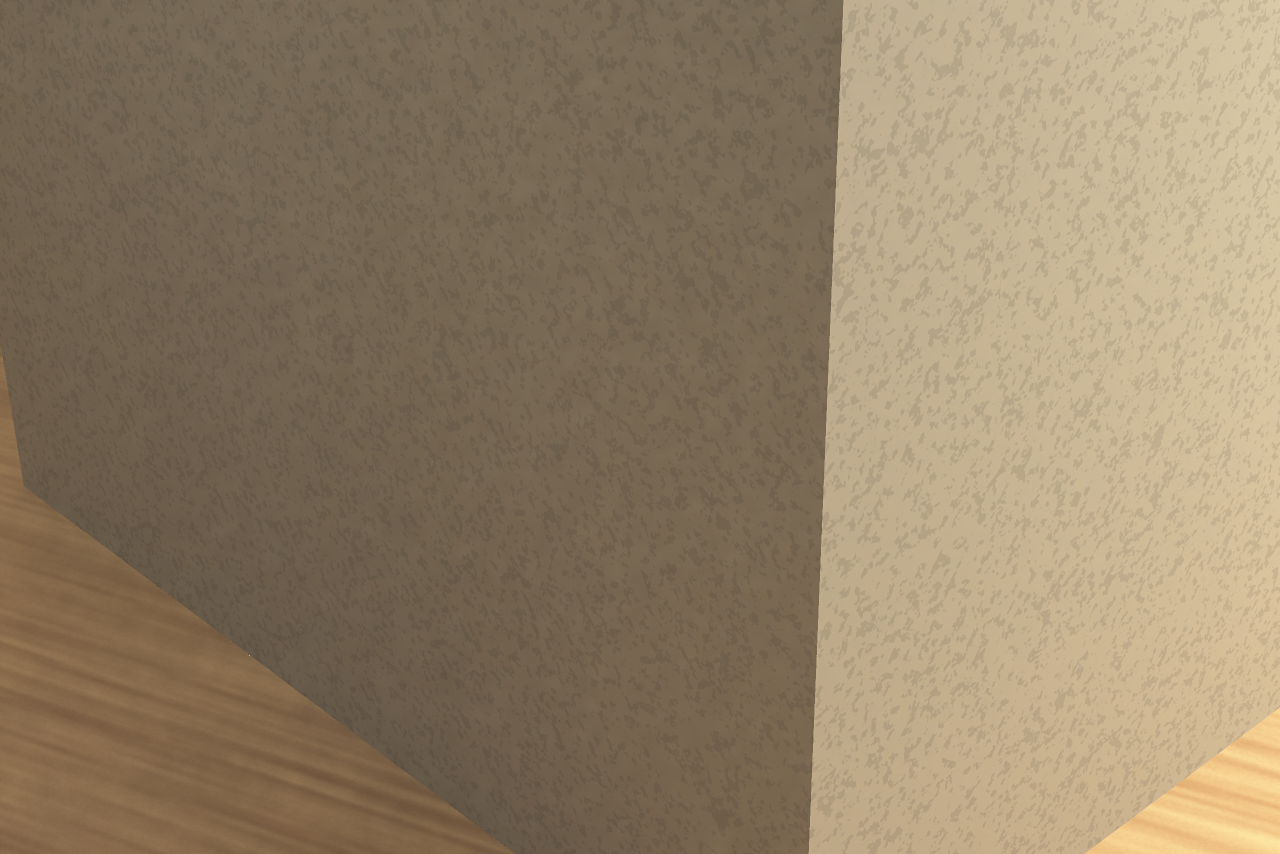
How far into the scene is point [0, 373], counting from the camera?
Options: 64.7 cm | 45.1 cm
-> 64.7 cm
How far into the scene is point [2, 408], counting from the camera?
Options: 29.8 cm | 6.6 cm | 14.1 cm | 63.2 cm
-> 63.2 cm
How far into the scene is point [0, 809], counting from the camera?
Options: 27.8 cm | 50.0 cm | 89.9 cm | 161.7 cm
-> 50.0 cm
How far into the scene is point [332, 35], counting from the camera?
Options: 42.8 cm | 63.9 cm
-> 42.8 cm
